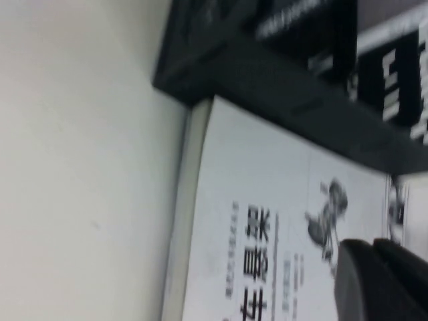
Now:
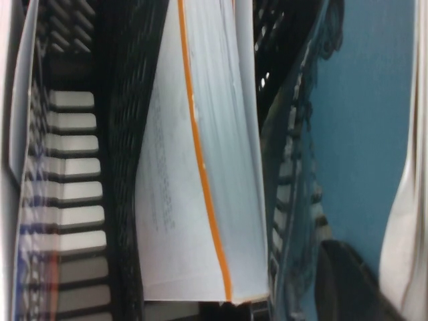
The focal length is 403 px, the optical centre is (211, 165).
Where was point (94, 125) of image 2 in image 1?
out of view
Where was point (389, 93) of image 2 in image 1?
out of view
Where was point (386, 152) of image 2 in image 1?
out of view
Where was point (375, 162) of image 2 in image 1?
out of view
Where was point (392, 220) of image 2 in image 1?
out of view
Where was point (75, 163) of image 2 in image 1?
out of view
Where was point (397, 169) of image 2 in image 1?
out of view
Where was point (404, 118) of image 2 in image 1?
out of view
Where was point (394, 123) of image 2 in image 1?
out of view
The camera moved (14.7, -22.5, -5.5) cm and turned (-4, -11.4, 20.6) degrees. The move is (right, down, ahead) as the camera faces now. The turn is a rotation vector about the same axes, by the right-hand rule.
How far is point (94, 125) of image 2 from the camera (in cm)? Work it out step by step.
Same point in image 1: out of view, so can't triangulate
Depth by eye: about 38.2 cm
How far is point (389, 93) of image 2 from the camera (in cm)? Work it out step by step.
Same point in image 1: out of view, so can't triangulate
Depth by eye: about 11.1 cm
